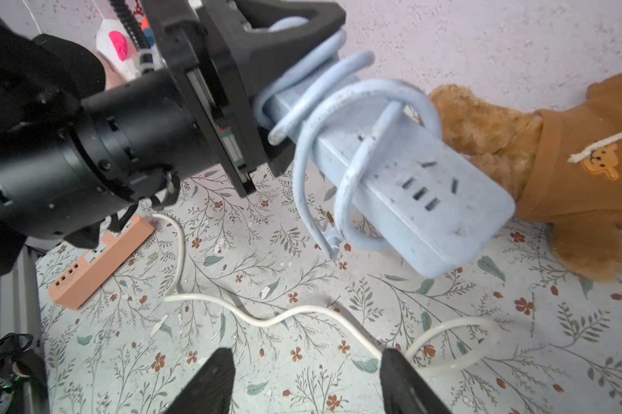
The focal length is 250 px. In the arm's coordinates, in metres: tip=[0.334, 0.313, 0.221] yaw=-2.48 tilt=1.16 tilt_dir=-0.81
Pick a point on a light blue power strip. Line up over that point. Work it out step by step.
Light blue power strip: pixel (418, 187)
Spot straight below the gripper: (354, 413)
Gap right in the picture ≈ 0.053 m
Gap up in the picture ≈ 0.059 m
Picture right, in the arm's axes = (cos(yaw), sin(yaw)) = (cos(-2.48), sin(-2.48)) = (-0.789, -0.614)
Picture up, in the arm's axes = (-sin(yaw), cos(yaw)) = (0.614, -0.789)
Move = gap right × picture right + gap up × picture up = 0.053 × (-0.789, -0.614) + 0.059 × (0.614, -0.789) = (-0.006, -0.079) m
Target = tip + move = (0.334, 0.313) + (-0.006, -0.079) = (0.328, 0.234) m
Distance to move = √((-0.006)² + (-0.079)²) = 0.079 m
Lined up before moving (within 0.02 m)? 0.079 ≥ 0.02, so no
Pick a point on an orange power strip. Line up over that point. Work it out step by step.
Orange power strip: pixel (100, 261)
Spot straight below the gripper: (354, 413)
Gap right in the picture ≈ -0.376 m
Gap up in the picture ≈ 0.185 m
Picture right, in the arm's axes = (cos(yaw), sin(yaw)) = (cos(-2.48), sin(-2.48)) = (-0.789, -0.614)
Picture up, in the arm's axes = (-sin(yaw), cos(yaw)) = (0.614, -0.789)
Move = gap right × picture right + gap up × picture up = -0.376 × (-0.789, -0.614) + 0.185 × (0.614, -0.789) = (0.410, 0.085) m
Target = tip + move = (0.334, 0.313) + (0.410, 0.085) = (0.744, 0.398) m
Distance to move = √(0.410² + 0.085²) = 0.419 m
Lined up before moving (within 0.02 m)? 0.419 ≥ 0.02, so no
